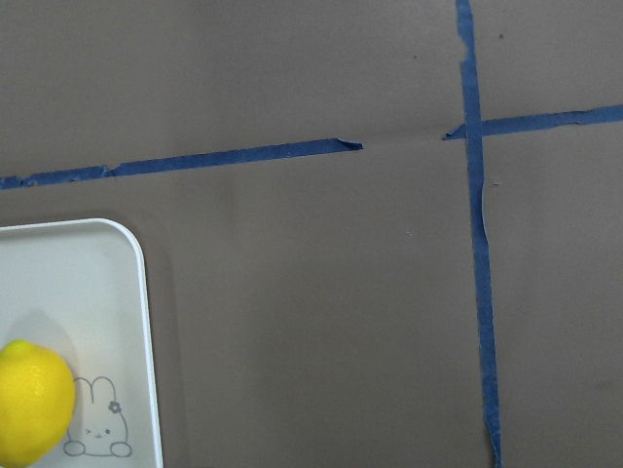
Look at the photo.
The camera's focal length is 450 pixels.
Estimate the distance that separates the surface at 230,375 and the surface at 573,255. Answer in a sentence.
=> That's roughly 9.9in.
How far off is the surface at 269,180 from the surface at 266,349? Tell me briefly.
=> roughly 4.8in
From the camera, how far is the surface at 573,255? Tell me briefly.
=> Roughly 11.4in.
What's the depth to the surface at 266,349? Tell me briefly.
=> 13.0in.
